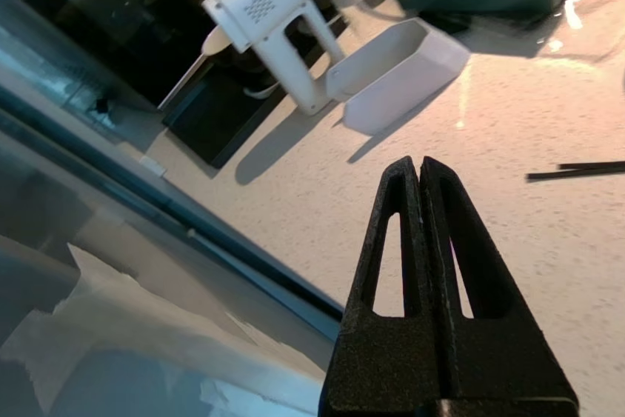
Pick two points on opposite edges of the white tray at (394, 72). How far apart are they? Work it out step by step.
Real size ≈ 14.1 cm
Edges: (344, 107), (448, 36)
Apparent size = √((448 - 344)² + (107 - 36)²) = 126 px
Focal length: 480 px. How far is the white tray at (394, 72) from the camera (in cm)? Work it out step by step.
Depth = focal length · real size / apparent size = 480 · 14.1 / 126 = 53.7 cm
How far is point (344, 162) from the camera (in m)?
0.552
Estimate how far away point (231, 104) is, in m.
0.757
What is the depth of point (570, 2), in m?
0.519
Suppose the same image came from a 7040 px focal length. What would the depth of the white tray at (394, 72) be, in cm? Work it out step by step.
Depth = focal length · real size / apparent size = 7040 · 14.1 / 126 = 787.8 cm
